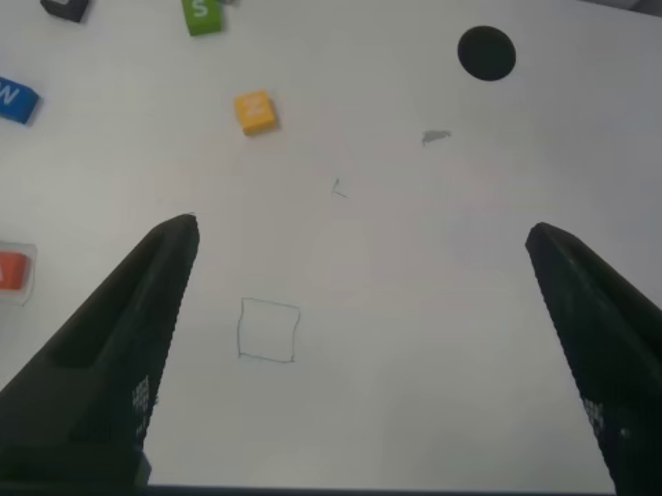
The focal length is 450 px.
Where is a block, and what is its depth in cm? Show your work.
Position in the image: (10, 101)
Edges: (3, 116), (19, 84)
Apparent size = sqrt((19 - 3)**2 + (116 - 84)**2) = 36 px
True size ~ 3.0 cm
Depth = focal length * true size / apparent size = 450 * 3.0 / 36 = 37.5 cm
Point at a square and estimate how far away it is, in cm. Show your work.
Position in the image: (268, 318)
Edges: (239, 326), (295, 335)
Apparent size = sqrt((295 - 239)**2 + (335 - 326)**2) = 57 px
True size ~ 4.8 cm
Depth = focal length * true size / apparent size = 450 * 4.8 / 57 = 37.9 cm
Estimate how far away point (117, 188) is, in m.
0.385
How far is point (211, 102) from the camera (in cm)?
40.3
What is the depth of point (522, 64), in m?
0.436
